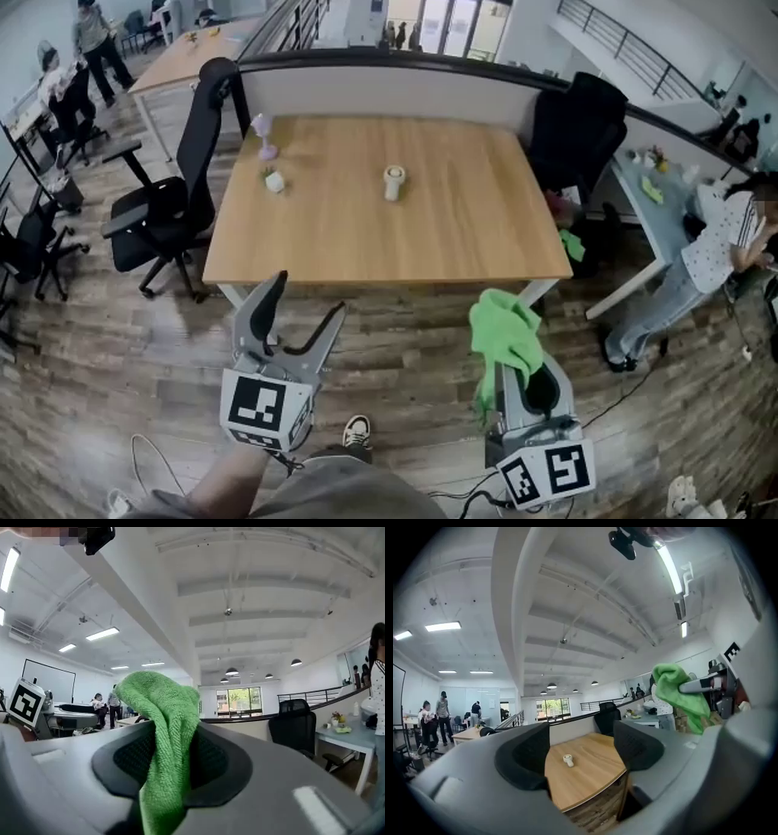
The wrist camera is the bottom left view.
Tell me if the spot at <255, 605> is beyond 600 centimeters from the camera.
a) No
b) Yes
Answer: a
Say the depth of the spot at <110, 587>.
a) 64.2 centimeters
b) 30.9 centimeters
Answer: a
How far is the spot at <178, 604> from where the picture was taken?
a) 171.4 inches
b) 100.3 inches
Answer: b
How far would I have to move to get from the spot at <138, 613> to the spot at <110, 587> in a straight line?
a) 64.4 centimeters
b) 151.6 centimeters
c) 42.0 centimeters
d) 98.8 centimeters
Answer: c
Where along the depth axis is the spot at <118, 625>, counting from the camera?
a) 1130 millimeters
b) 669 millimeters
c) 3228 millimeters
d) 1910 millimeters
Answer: c
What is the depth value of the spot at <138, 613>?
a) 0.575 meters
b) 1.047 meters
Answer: b
